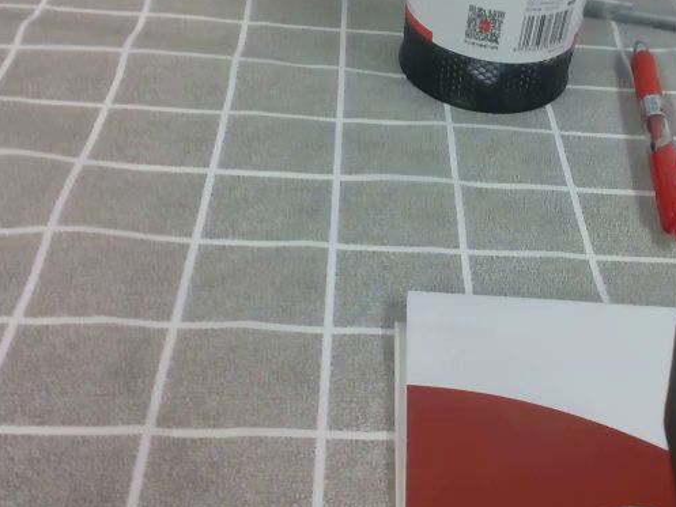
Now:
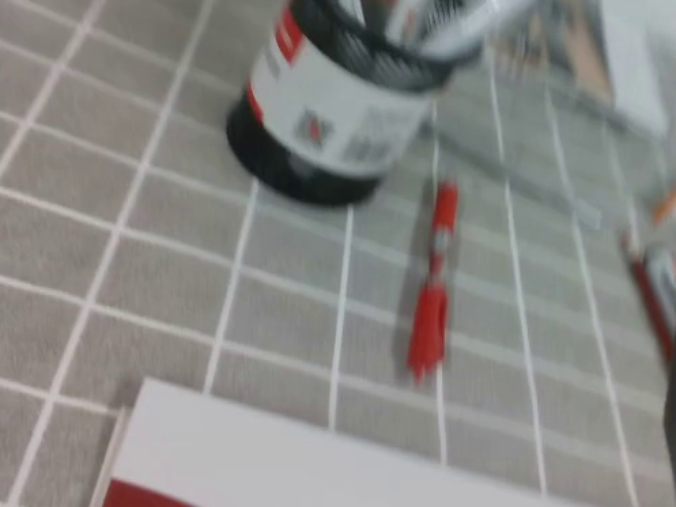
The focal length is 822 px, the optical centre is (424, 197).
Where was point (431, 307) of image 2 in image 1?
[668, 167]
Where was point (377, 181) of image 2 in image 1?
[565, 61]
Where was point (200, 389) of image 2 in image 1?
[463, 292]
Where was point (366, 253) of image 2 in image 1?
[578, 138]
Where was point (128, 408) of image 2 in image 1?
[401, 323]
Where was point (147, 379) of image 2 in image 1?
[411, 293]
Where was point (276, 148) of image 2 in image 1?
[454, 63]
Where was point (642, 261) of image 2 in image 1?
out of view
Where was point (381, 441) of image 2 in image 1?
[663, 302]
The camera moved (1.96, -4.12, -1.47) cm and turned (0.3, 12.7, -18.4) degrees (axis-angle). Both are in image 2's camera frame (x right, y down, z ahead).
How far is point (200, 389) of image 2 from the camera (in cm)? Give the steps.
Same point in image 1: (463, 292)
Lens distortion: small
Corrected for the turn = (463, 292) rotated by (-0.3, -12.7, 18.4) degrees = (249, 276)
Parallax in y = 276 - 389 = -113 px
Pixels from centre = 276 - 197 = 79 px
Depth = (focal length * move down - pixels from centre * move ahead) / parallax = (822 * (-4.12) - 79 * (-1.47)) / (-113) = (-3386.64 - (-116.13)) / (-113) = -3270.51 / (-113) = 28.9 cm
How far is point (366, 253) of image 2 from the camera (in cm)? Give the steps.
Same point in image 1: (578, 138)
Lens distortion: small
Corrected for the turn = (578, 138) rotated by (-0.3, -12.7, 18.4) degrees = (407, 165)
Parallax in y = 165 - 253 = -88 px
Pixels from centre = 165 - 197 = -32 px
Depth = (focal length * move down - pixels from centre * move ahead) / parallax = (822 * (-4.12) - (-32) * (-1.47)) / (-88) = (-3386.64 - 47.04) / (-88) = -3433.68 / (-88) = 39.0 cm
